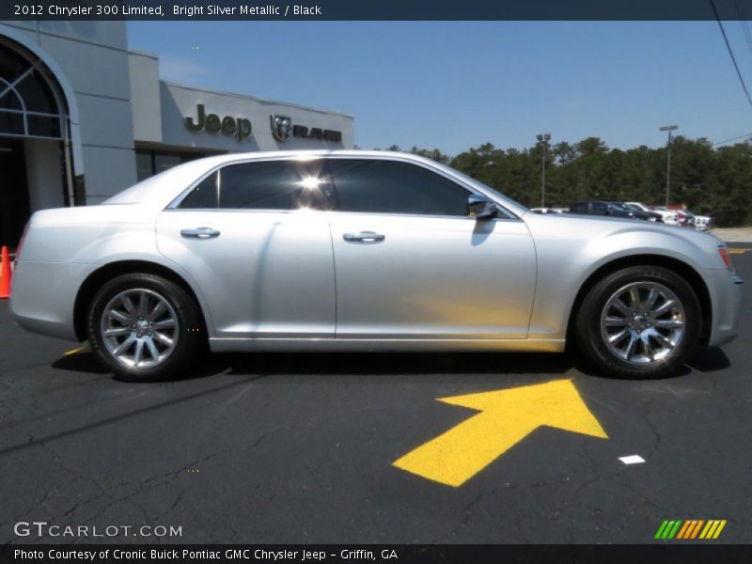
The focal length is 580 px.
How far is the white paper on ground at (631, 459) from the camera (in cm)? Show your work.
Opposite edges: (619, 460), (644, 458)
Actual span ≈ 12.5 cm
Span in pixels = √((644 − 619)² + (460 − 458)²) = 25 px
Depth = focal length × actual span / span in pixels = 580 × 12.5 / 25 = 290.0 cm
